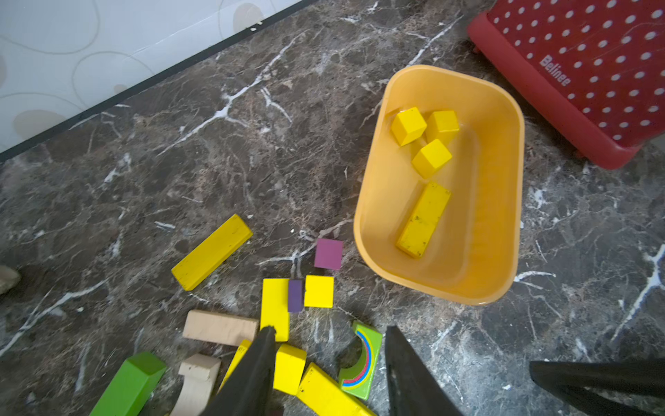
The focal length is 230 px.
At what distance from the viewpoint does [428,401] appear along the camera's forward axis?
0.060 meters

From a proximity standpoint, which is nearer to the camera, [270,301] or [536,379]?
[536,379]

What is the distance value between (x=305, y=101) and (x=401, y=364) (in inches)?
13.17

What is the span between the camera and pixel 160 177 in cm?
30.4

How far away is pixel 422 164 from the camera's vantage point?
29.8cm

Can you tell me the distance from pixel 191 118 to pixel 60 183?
176 mm

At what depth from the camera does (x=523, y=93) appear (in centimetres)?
32.9

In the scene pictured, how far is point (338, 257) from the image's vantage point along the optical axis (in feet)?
0.842

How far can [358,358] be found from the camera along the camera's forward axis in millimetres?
260

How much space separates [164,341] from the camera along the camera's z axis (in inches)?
10.08

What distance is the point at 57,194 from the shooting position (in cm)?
29.3

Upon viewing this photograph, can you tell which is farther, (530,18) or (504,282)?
(530,18)

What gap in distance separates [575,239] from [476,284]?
17.6 centimetres

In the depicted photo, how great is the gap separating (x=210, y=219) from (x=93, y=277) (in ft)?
0.464

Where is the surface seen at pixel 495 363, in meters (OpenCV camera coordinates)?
(0.187, 0.165, 0.263)

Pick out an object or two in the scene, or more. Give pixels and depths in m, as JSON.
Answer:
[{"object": "yellow cube", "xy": [289, 368], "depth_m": 0.228}, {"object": "tabletop", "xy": [252, 144], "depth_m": 0.321}]

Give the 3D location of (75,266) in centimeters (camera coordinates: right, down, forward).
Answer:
(-29.9, 6.5, 27.3)

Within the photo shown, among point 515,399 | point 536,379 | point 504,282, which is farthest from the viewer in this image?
point 515,399
